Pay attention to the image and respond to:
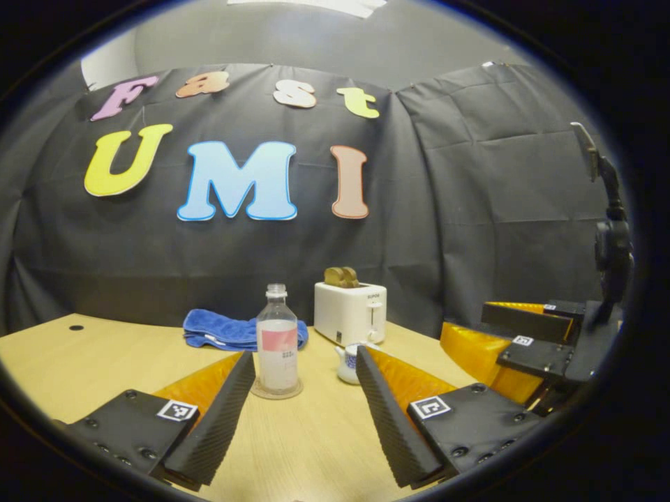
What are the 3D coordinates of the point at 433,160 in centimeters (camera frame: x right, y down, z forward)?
(45.9, -45.4, 86.0)

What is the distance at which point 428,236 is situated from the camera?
0.865 metres

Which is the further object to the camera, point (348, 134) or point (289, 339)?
point (348, 134)

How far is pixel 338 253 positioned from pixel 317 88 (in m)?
0.899

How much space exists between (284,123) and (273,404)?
96.1 centimetres

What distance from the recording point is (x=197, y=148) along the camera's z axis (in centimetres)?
60.7

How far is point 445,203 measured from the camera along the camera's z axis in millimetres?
821

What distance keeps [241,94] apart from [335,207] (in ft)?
2.350

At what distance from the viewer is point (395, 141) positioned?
0.880 meters

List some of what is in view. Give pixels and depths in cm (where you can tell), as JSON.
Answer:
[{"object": "teapot", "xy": [348, 363], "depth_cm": 35.7}, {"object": "water bottle", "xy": [278, 340]}]

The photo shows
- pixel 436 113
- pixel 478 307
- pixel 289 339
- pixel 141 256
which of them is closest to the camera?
pixel 289 339

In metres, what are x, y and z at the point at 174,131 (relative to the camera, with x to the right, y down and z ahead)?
(-0.592, -0.544, 0.574)

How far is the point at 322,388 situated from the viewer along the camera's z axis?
12.85 inches

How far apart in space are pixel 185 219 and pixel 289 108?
656 mm

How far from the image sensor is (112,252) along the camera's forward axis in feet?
1.556

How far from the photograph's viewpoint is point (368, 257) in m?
0.769

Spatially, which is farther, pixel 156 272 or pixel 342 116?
pixel 342 116

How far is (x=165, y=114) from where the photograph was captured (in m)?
0.557
